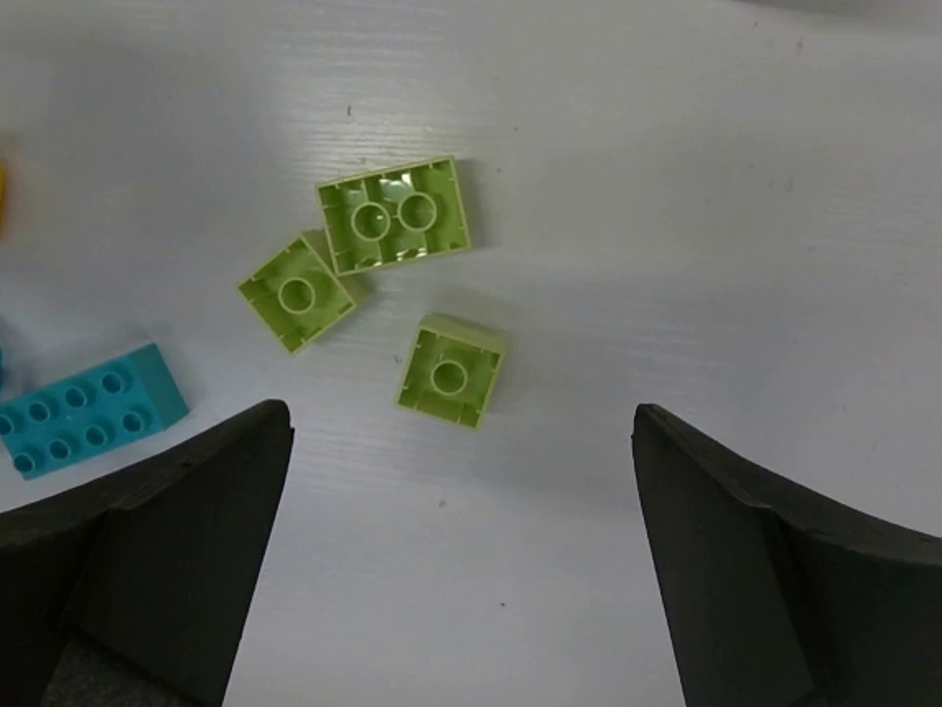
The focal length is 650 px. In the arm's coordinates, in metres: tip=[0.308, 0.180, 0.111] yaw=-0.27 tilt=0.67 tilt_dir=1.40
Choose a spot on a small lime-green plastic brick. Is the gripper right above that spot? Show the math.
Small lime-green plastic brick: at (457, 356)
Going straight down, the gripper lands at: (487, 342)
Offset right in the picture ≈ -0.011 m
Offset up in the picture ≈ -0.005 m
Picture right, in the arm's axes = (cos(yaw), sin(yaw)) = (cos(-0.27), sin(-0.27)) = (0.964, -0.267)
Picture up, in the arm's axes = (-sin(yaw), cos(yaw)) = (0.267, 0.964)
Move = offset right × picture right + offset up × picture up = -0.011 × (0.964, -0.267) + (-0.005) × (0.267, 0.964) = (-0.012, -0.002) m
Goal = tip + move = (0.308, 0.180) + (-0.012, -0.002) = (0.296, 0.178) m
Distance to move = √((-0.012)² + (-0.002)²) = 0.012 m
Lined up (within 0.02 m)? 0.012 < 0.02, so yes
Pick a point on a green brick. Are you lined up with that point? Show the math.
Green brick: at (401, 215)
Going straight down, the gripper lands at: (487, 342)
Offset right in the picture ≈ -0.029 m
Offset up in the picture ≈ 0.044 m
Picture right, in the arm's axes = (cos(yaw), sin(yaw)) = (cos(-0.27), sin(-0.27)) = (0.964, -0.267)
Picture up, in the arm's axes = (-sin(yaw), cos(yaw)) = (0.267, 0.964)
Move = offset right × picture right + offset up × picture up = -0.029 × (0.964, -0.267) + 0.044 × (0.267, 0.964) = (-0.016, 0.050) m
Goal = tip + move = (0.308, 0.180) + (-0.016, 0.050) = (0.292, 0.230) m
Distance to move = √((-0.016)² + 0.050²) = 0.052 m
Lined up (within 0.02 m)? 0.052 ≥ 0.02, so no
